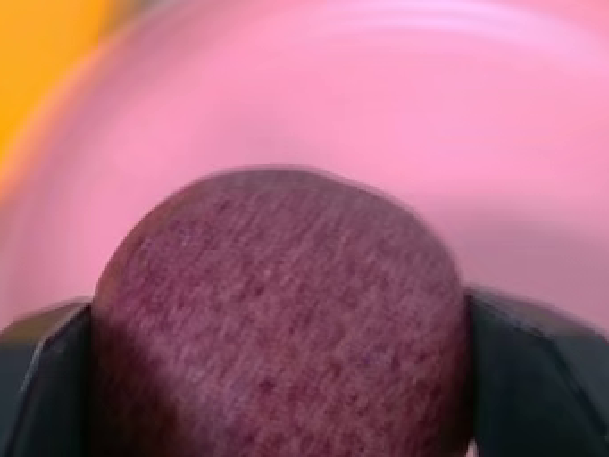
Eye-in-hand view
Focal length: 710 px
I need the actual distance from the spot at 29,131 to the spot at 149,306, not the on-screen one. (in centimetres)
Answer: Roughly 15.0 centimetres in a straight line.
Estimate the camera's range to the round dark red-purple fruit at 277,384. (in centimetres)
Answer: Depth: 8.2 centimetres.
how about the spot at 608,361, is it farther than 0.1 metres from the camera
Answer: No
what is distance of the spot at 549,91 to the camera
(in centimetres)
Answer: That's 20.4 centimetres.
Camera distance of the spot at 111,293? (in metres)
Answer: Close to 0.092 metres.
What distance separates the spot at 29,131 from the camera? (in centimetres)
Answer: It's roughly 21.5 centimetres from the lens.
